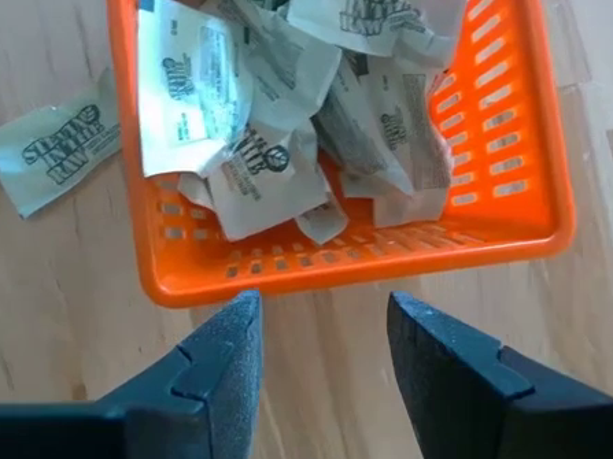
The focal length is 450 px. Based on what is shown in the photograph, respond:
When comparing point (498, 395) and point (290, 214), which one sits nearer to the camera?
point (498, 395)

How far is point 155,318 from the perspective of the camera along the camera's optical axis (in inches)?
6.51

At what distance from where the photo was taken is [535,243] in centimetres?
11.7

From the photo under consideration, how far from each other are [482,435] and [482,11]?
124 millimetres

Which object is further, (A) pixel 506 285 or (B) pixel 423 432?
(A) pixel 506 285

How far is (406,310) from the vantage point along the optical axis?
0.306 ft

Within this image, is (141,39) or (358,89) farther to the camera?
(358,89)

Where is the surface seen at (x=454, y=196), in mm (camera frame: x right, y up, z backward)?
(54, 12, -166)

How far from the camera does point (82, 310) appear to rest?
16.3 centimetres

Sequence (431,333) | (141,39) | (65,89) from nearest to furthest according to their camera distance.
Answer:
(431,333) → (141,39) → (65,89)

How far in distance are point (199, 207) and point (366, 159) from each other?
58mm

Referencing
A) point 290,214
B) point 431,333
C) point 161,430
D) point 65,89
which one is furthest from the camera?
point 65,89

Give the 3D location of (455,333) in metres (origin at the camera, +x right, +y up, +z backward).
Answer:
(0.027, -0.019, -0.081)

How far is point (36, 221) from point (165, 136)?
88 millimetres

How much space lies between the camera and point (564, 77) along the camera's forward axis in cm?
18.3

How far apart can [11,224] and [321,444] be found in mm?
144

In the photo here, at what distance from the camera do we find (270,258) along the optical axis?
137mm

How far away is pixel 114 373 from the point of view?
6.42 inches

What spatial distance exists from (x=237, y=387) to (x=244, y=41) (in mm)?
100

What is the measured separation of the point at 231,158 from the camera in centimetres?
13.8

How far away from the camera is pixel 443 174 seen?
0.534 feet

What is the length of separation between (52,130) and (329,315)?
0.412ft

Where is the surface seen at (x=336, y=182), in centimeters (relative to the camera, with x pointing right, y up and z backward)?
(1.1, 1.7, -16.7)
